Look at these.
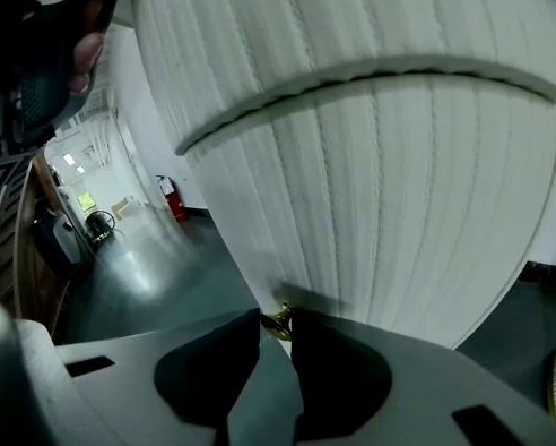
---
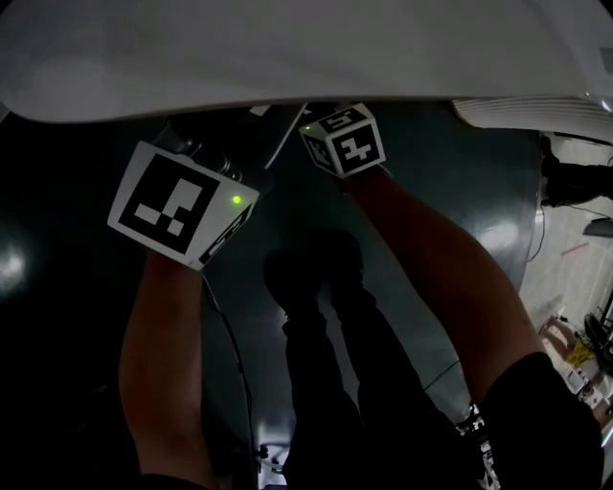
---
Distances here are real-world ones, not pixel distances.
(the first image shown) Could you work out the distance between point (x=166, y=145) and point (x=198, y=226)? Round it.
0.79 meters.
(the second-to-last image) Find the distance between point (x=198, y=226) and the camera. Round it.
1.40 meters.
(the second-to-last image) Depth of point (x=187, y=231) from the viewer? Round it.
1.38 meters.
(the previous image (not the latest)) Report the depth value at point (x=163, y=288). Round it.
0.80 meters.
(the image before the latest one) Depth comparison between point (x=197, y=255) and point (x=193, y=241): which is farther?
Point (x=193, y=241).
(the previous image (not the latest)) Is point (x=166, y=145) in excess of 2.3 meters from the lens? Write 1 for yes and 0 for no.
0
